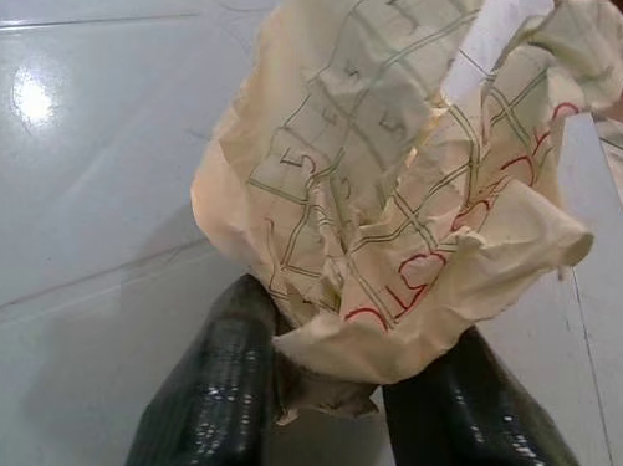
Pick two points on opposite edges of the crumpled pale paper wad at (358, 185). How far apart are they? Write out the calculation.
Actual span ≈ 7.0 cm
Edge pixels: (205, 152), (591, 236)
Span in the image = √((591 − 205)² + (236 − 152)²) = 395 px
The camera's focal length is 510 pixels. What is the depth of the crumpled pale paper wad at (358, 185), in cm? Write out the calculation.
Depth = focal length × actual span / span in the image = 510 × 7.0 / 395 = 9.0 cm
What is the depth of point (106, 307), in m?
0.103
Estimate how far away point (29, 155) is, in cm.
11.8
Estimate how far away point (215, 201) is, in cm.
9.9
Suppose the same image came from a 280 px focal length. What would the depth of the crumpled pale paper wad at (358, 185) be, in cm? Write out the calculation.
Depth = focal length × actual span / span in the image = 280 × 7.0 / 395 = 5.0 cm
